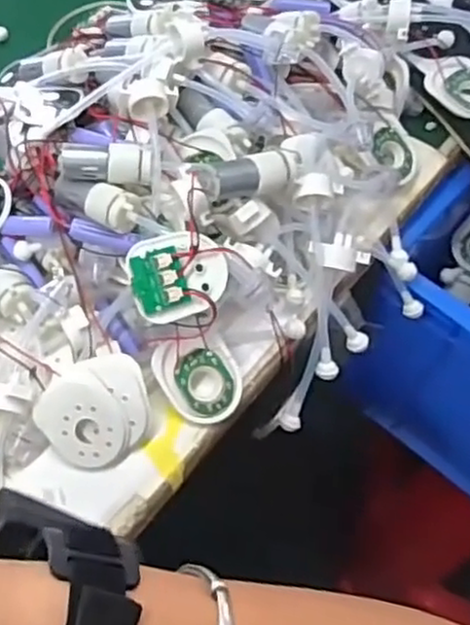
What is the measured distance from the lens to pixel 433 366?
0.614 meters

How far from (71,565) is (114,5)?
567mm

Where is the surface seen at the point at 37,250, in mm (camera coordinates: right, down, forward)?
(-139, -44, 471)

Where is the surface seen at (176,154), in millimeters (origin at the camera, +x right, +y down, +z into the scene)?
(-41, -111, 473)

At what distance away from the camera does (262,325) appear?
1.603ft

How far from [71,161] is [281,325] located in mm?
177

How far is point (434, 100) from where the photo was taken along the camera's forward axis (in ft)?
1.945

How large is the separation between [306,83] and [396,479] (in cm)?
62.5

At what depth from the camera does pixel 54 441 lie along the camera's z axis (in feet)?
1.409

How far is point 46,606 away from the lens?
0.819 ft

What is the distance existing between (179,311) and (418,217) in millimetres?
258

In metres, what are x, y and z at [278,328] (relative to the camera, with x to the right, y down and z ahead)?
(0.026, 0.007, 0.480)

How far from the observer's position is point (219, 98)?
48.7cm

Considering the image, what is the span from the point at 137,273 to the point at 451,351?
0.282 m

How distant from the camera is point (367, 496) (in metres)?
1.051

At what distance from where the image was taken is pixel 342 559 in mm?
1060

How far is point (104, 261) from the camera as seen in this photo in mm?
449
